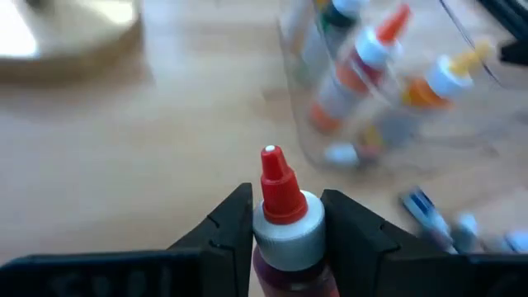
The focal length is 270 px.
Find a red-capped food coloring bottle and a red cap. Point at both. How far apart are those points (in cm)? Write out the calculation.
Red-capped food coloring bottle: pixel (294, 273), depth ≈ 9.3 cm
Red cap: pixel (285, 206), depth ≈ 8.9 cm
Difference in the image plane ≈ 2.5 cm
Depth difference = 9.3 - 8.9 = 0.4 cm
Total distance = √(difference in the image plane² + depth difference²) = √(2.5² + 0.4²) = 2.5 cm
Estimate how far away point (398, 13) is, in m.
0.18
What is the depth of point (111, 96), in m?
0.22
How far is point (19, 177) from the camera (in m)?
0.18
